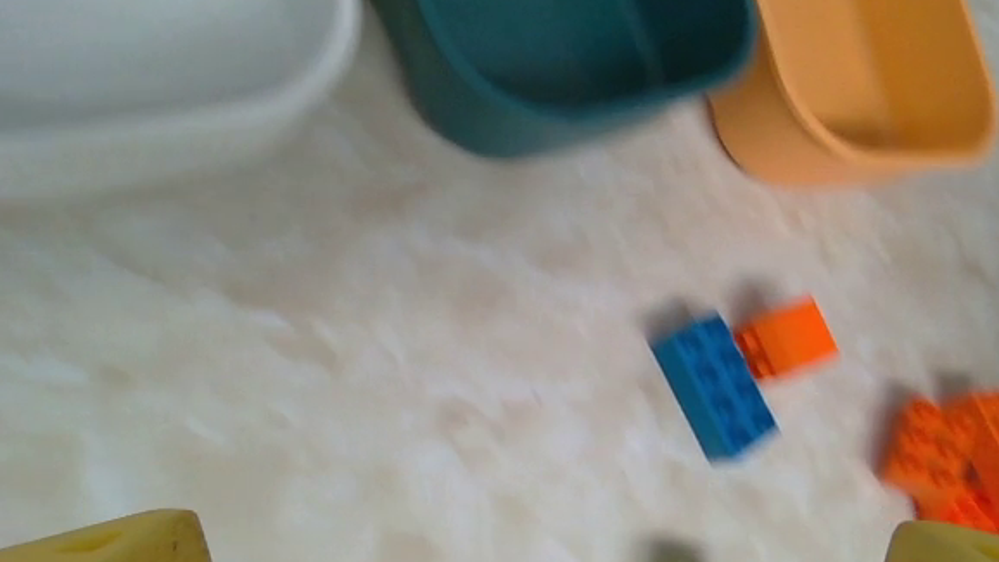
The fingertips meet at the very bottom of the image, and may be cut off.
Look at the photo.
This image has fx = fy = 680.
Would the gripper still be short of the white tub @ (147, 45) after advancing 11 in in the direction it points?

no

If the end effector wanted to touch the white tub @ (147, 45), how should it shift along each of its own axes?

6.2 in to the left, then 1.8 in up, then 8.3 in forward

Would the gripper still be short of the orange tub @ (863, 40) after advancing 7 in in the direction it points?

yes

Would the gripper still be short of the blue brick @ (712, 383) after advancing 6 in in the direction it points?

yes

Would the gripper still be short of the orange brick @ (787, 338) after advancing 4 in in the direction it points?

yes

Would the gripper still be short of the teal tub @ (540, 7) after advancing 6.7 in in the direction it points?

yes

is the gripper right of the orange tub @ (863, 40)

no

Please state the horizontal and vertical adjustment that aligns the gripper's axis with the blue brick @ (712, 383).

3.0 in to the right, then 3.8 in down

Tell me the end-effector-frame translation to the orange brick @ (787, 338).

4.6 in to the right, then 3.5 in down, then 8.6 in forward

